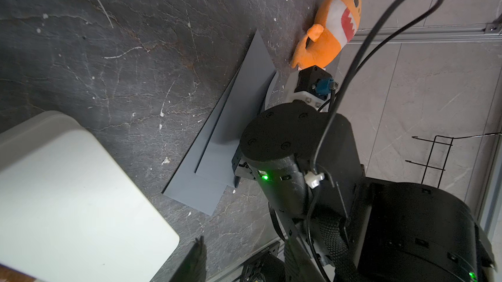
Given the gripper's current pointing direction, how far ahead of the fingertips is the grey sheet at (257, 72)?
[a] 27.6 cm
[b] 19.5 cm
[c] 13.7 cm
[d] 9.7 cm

[a]

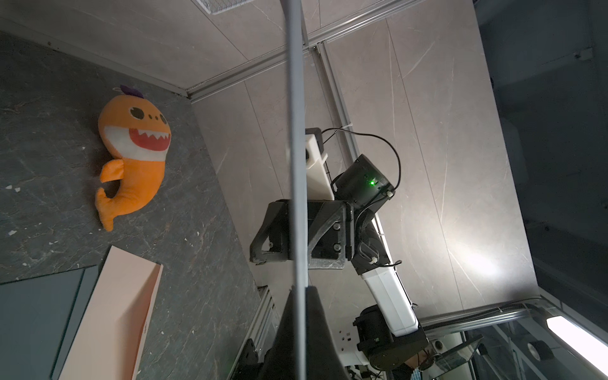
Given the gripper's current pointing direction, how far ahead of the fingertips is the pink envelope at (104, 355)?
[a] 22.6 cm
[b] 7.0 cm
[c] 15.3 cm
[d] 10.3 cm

[d]

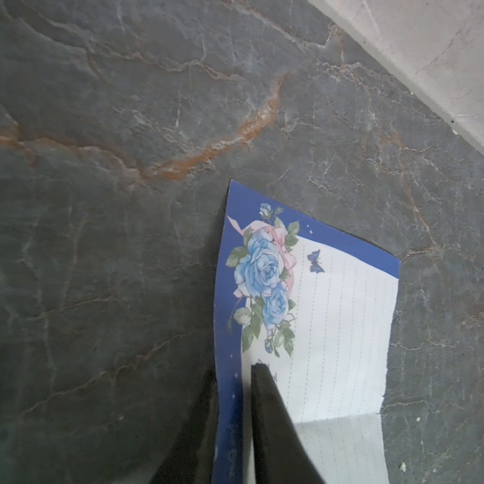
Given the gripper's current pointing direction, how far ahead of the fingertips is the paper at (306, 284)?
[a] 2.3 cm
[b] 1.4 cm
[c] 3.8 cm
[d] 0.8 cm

[c]

